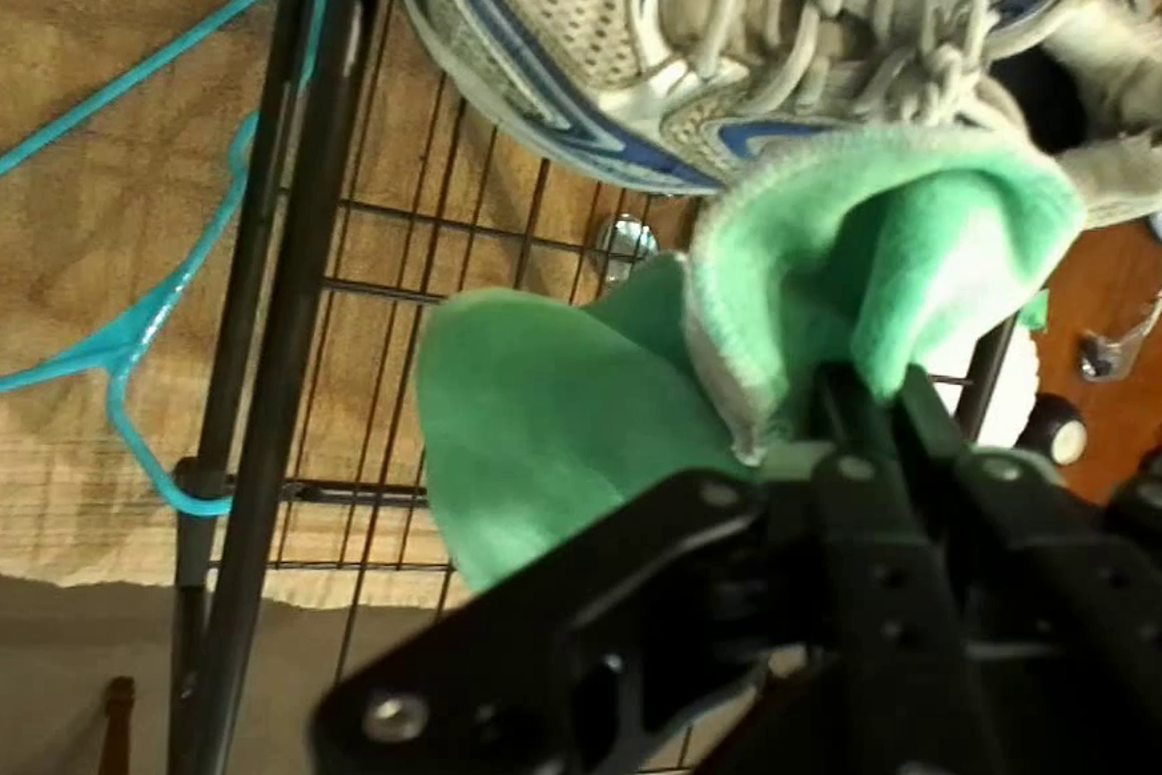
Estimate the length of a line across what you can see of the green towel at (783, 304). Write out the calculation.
Physical span ~ 12.6 cm
Edge pixels: (427, 467), (1064, 176)
Span in pixels = sqrt((1064 - 427)**2 + (467 - 176)**2) = 700 px
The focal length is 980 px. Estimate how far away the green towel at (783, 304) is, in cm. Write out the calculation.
Depth = focal length * physical span / span in pixels = 980 * 12.6 / 700 = 17.6 cm
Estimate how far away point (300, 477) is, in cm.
63.1
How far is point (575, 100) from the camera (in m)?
0.271
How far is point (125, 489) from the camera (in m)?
0.592
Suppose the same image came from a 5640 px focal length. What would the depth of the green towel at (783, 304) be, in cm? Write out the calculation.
Depth = focal length * physical span / span in pixels = 5640 * 12.6 / 700 = 101.5 cm
